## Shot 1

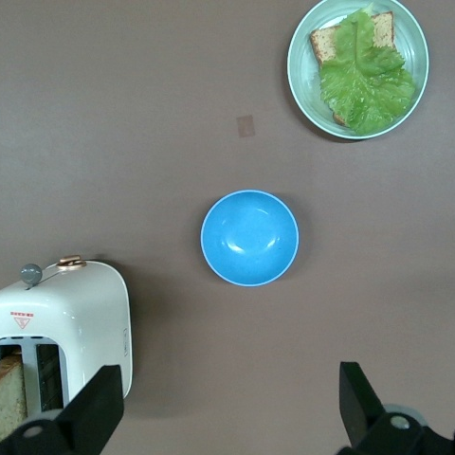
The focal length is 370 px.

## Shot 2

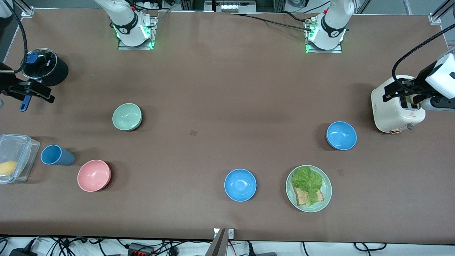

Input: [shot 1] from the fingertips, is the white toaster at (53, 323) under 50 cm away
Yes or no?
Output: Yes.
